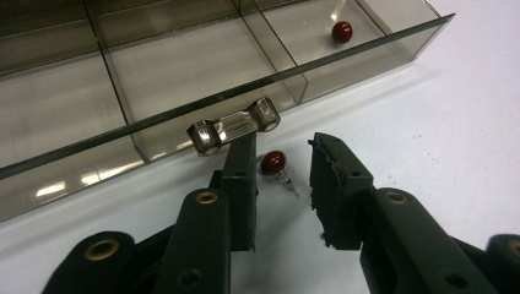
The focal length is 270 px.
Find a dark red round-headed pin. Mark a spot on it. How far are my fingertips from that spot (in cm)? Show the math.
Where the fingertips would meet: at (282, 164), depth ≈ 11.4 cm
Dark red round-headed pin: at (341, 33), depth ≈ 14.4 cm
Ahead = object depth − fingertip depth = 14.4 − 11.4 = 3.0 cm
Right of the fingertips ≈ 3.5 cm
Down from the fingertips ≈ -6.9 cm
Distance = √(ahead² + right² + down²) = √(3.0² + 3.5² + (-6.9)²) = 8.3 cm
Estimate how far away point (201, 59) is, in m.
0.136
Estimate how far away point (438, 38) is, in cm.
16.1
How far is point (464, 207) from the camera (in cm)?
11.6
